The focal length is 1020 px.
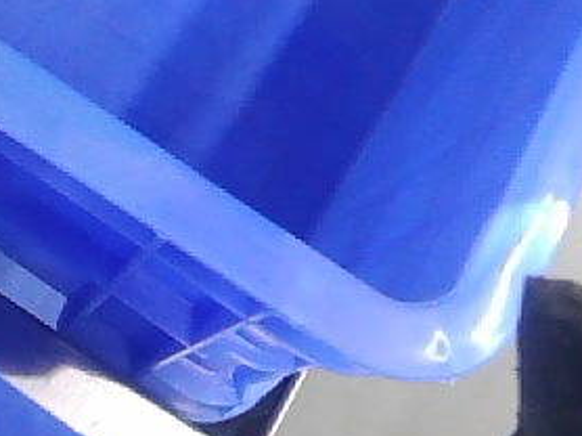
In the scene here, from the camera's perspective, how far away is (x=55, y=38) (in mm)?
368

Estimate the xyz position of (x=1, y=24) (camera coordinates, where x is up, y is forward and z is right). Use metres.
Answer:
(0.070, 0.362, -0.105)

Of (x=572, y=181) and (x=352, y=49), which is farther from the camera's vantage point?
(x=352, y=49)

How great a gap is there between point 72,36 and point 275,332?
196 millimetres

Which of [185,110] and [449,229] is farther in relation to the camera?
[185,110]

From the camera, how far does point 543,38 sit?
0.874 feet

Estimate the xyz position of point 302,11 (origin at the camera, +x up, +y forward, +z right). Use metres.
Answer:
(0.083, 0.407, 0.005)

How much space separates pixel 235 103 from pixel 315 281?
0.20 m

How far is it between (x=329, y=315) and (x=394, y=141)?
159 mm

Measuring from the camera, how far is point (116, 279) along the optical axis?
9.81 inches

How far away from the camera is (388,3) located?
1.379ft

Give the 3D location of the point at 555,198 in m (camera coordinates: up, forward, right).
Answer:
(0.005, 0.225, 0.056)

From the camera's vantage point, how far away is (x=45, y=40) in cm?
36.7

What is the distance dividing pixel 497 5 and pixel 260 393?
148 mm

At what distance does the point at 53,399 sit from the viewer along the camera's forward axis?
315mm

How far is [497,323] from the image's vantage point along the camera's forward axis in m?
0.21

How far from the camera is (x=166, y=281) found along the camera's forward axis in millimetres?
229

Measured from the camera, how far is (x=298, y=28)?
1.326ft

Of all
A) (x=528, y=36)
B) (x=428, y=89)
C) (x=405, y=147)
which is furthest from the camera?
(x=428, y=89)

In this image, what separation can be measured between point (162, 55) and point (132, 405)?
133 millimetres

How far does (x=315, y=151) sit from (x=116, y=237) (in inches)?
6.89

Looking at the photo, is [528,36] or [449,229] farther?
[528,36]

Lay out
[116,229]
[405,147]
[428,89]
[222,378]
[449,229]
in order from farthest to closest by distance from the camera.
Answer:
[428,89], [405,147], [222,378], [449,229], [116,229]
